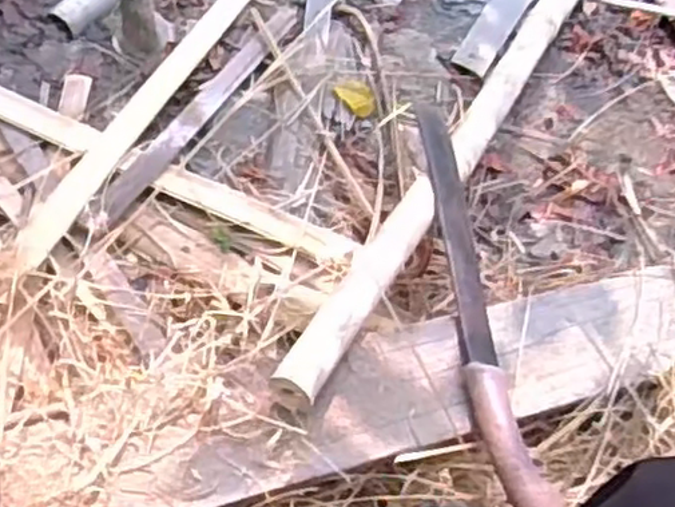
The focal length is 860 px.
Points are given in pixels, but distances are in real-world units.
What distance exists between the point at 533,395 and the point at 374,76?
45.0cm

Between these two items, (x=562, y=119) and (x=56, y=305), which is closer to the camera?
(x=56, y=305)

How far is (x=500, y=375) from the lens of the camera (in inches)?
28.61

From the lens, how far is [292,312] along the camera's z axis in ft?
2.749

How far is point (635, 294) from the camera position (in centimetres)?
82.1

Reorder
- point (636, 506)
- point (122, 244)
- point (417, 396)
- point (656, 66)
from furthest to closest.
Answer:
point (656, 66)
point (122, 244)
point (417, 396)
point (636, 506)

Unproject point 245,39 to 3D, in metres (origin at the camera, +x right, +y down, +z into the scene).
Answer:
(-0.115, -0.267, 1.056)

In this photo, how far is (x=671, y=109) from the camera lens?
1121mm

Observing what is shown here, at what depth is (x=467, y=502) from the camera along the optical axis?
76.0cm

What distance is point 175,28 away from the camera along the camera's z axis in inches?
41.95

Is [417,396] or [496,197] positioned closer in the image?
[417,396]

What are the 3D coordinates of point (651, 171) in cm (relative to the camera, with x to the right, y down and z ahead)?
(36.9, -9.7, 104.5)

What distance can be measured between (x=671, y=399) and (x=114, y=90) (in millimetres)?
671

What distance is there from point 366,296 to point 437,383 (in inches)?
3.64

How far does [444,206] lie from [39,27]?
57.1 cm

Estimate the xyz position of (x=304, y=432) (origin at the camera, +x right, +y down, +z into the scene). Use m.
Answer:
(-0.026, 0.137, 0.668)

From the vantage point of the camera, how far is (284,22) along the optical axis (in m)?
1.057

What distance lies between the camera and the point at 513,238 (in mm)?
972

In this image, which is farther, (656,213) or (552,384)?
(656,213)

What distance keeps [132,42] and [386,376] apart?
549mm

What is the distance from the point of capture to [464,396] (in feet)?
2.407

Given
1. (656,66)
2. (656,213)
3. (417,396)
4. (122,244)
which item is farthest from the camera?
(656,66)

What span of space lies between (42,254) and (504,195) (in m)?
0.526
